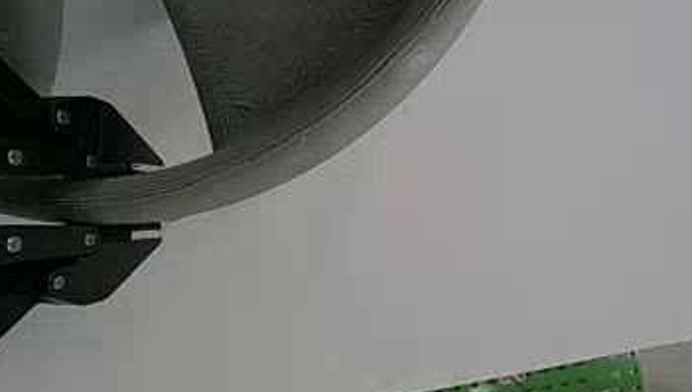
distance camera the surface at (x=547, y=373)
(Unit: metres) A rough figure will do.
1.18 m

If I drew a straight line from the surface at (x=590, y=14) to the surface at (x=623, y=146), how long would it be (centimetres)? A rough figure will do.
8 cm

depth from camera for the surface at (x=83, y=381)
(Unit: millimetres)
260 mm

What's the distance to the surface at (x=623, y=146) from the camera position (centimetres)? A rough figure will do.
27 cm

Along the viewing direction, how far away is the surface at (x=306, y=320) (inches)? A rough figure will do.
10 in

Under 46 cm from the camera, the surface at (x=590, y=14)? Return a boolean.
true

